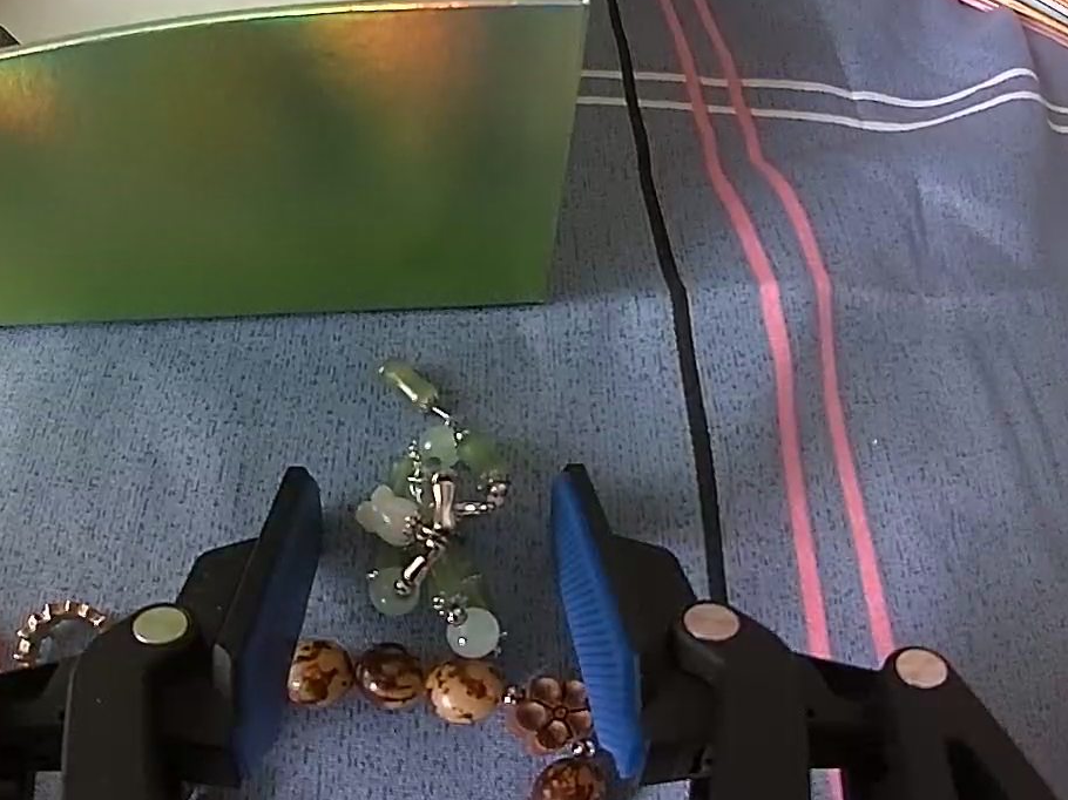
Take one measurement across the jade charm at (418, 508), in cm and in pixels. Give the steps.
Real size ≈ 2.4 cm
Opposite edges: (358, 506), (491, 511)
Size in the image = √((491 - 358)² + (511 - 506)²) = 133 px
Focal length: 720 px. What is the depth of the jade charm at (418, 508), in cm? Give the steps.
Distance from the camera = focal length × real size / size in the image = 720 × 2.4 / 133 = 13.0 cm
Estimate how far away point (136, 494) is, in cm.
13.2
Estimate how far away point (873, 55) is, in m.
0.222
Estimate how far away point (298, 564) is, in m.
0.101
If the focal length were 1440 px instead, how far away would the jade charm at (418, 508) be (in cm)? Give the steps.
Distance from the camera = focal length × real size / size in the image = 1440 × 2.4 / 133 = 26.0 cm
